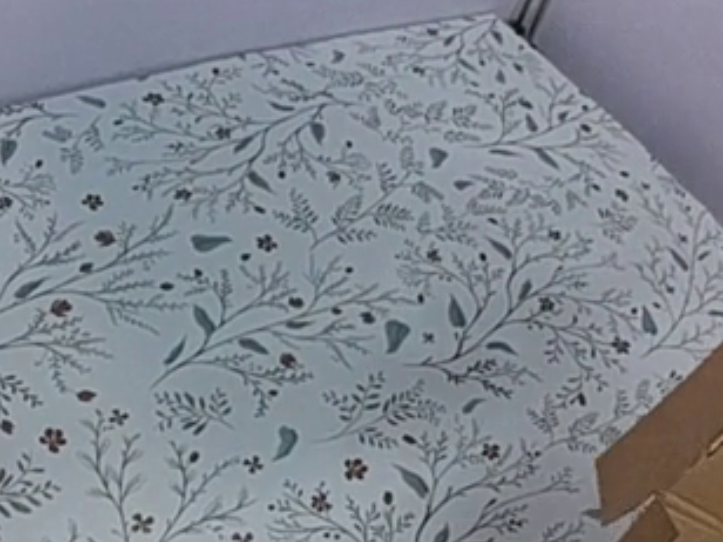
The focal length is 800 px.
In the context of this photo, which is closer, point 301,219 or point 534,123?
point 301,219

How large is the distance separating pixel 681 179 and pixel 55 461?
785 mm

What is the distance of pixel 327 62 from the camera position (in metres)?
0.819

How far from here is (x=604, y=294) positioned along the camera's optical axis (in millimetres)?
703

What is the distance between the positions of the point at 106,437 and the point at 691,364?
0.499 meters

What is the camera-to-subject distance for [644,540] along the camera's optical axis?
35.4cm

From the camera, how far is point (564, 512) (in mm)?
545

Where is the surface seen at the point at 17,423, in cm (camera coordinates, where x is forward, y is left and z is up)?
(47.0, 21.7, -9.9)

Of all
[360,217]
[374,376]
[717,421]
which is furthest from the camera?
[360,217]

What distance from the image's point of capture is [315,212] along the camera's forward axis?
26.35 inches

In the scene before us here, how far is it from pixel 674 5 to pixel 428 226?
0.448m

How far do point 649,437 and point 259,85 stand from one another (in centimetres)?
54.9

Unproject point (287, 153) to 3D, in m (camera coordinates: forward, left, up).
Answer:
(0.707, 0.065, 0.105)

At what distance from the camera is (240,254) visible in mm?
615

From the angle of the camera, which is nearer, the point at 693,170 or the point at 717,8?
the point at 717,8

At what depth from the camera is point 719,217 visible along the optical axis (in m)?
0.905

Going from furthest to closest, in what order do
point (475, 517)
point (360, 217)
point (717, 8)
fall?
point (717, 8) > point (360, 217) > point (475, 517)

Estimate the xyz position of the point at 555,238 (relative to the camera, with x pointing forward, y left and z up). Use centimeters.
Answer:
(73.4, -18.1, 3.0)

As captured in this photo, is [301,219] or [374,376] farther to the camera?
[301,219]

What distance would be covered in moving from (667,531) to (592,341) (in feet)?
1.061

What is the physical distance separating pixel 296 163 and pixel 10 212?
0.253 meters

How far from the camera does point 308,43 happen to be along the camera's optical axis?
83.4 centimetres

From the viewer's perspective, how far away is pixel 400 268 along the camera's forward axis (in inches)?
25.72
